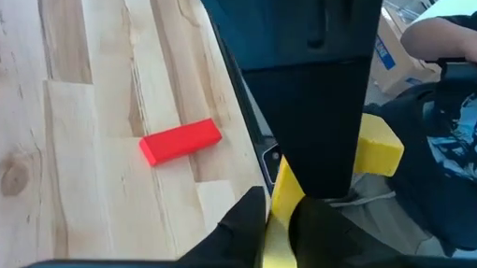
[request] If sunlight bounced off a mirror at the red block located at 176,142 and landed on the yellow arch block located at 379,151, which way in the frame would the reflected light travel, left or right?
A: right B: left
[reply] A
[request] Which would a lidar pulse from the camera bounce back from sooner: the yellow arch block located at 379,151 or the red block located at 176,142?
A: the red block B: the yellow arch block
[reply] B
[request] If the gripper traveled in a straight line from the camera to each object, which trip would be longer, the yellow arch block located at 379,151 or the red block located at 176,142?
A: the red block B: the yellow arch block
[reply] A
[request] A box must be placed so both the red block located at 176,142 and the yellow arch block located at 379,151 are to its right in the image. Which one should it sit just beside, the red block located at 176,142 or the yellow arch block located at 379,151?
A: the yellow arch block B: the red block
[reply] B
